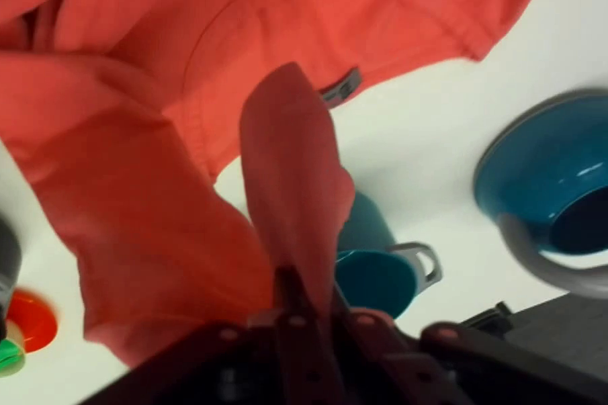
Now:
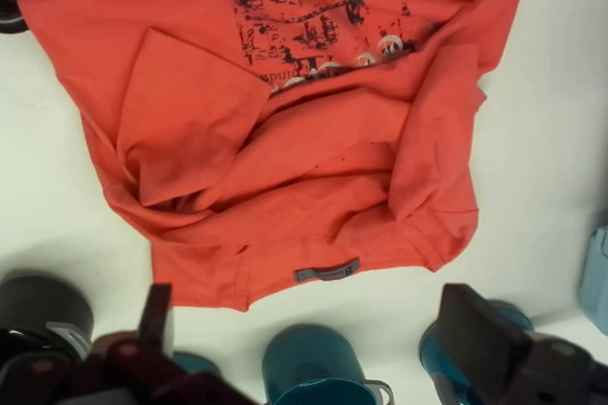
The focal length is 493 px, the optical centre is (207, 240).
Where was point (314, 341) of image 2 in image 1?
hidden
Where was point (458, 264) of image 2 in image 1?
[519, 42]
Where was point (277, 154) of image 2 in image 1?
out of view
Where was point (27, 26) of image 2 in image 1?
out of view
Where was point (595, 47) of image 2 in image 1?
out of view
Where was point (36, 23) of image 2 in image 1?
out of view
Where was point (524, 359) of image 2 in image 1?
on the gripper
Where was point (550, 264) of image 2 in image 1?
out of view
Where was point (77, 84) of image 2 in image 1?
out of view
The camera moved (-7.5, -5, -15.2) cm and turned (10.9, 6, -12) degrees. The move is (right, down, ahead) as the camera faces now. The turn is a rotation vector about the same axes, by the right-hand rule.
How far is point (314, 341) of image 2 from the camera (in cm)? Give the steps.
In image 1: hidden, so can't triangulate
Estimated depth ~ 53.6 cm
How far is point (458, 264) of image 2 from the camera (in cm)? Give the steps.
In image 1: (519, 42)
Lens distortion: small
Without the rotation = (519, 42) rotated by (-10.9, -6, 12) degrees = (461, 208)
Shift in y = 208 - 264 = -56 px
Pixels from centre = 208 - 240 = -32 px
Depth = (focal length * move down - pixels from centre * move ahead) / shift = (493 * (-5) - (-32) * (-15.2)) / (-56) = (-2465 - 486.4) / (-56) = -2951.4 / (-56) = 52.7 cm
